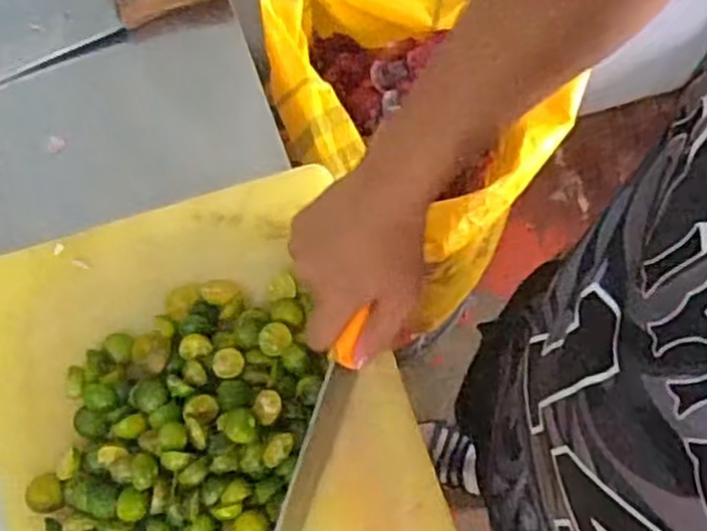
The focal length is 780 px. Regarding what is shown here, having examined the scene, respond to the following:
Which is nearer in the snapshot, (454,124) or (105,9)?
(454,124)

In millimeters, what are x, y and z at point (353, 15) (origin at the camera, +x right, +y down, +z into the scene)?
(1, -244, 794)

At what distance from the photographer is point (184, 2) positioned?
0.70 metres

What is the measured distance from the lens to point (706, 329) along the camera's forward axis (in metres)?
0.24

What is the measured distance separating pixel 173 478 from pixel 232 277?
16.3cm

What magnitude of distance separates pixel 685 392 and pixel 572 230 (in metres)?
1.38

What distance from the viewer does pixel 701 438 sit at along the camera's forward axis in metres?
0.25

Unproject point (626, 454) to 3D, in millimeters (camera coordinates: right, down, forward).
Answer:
(105, 73, 294)

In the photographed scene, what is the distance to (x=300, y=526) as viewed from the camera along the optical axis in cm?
54.3

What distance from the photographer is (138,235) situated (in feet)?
2.01

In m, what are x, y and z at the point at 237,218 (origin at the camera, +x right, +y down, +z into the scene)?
(-0.090, -0.035, 0.620)

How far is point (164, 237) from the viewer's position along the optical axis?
0.61 metres

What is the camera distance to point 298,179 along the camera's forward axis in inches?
24.89

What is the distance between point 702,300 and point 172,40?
0.57 meters

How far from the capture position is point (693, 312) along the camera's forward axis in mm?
249

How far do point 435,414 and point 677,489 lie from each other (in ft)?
3.82

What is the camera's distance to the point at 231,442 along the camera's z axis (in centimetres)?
54.0

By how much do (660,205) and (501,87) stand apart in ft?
0.71
